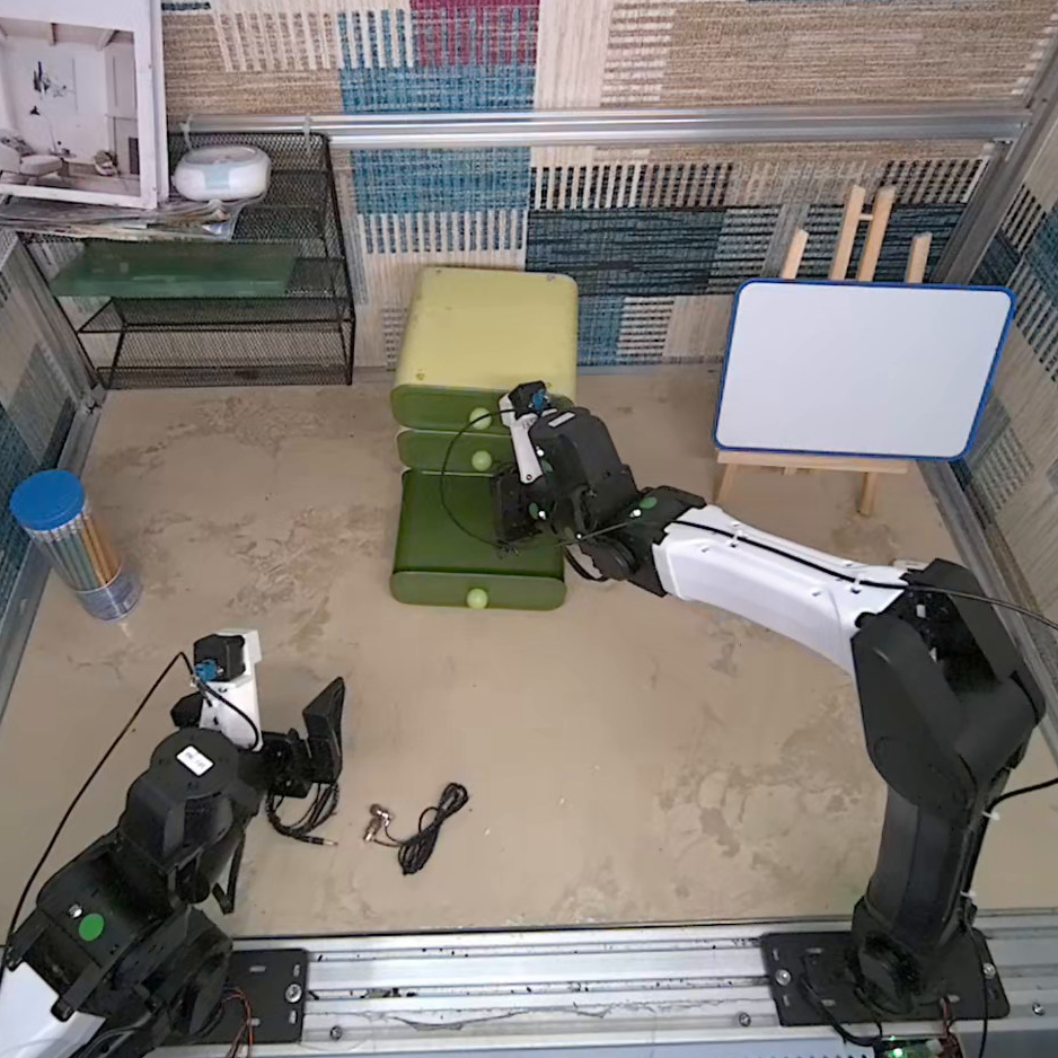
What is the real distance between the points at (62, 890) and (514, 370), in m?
0.617
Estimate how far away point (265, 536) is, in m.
1.062
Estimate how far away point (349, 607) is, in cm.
100.5
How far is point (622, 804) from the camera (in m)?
0.850
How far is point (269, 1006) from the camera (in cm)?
74.2
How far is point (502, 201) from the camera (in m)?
1.062
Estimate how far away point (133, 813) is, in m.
0.555
